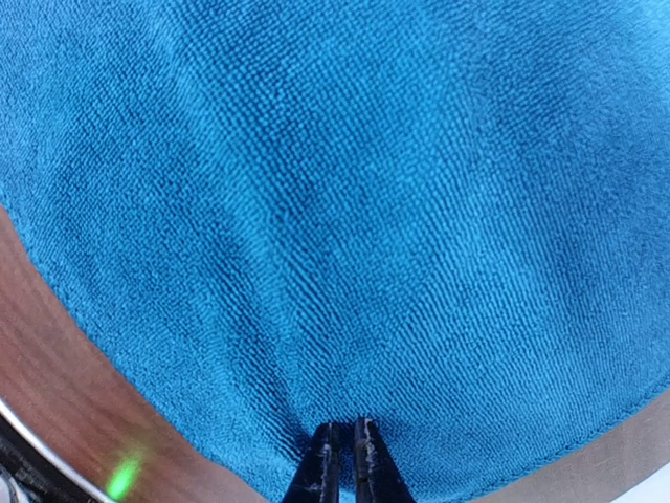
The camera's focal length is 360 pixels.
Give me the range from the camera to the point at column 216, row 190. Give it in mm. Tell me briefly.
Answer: Maybe 71 millimeters.
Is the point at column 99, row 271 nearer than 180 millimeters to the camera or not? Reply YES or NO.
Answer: YES.
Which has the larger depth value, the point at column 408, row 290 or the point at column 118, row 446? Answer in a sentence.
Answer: The point at column 118, row 446 is further away.
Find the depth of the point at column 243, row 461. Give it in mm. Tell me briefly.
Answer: Looks like 97 millimeters.
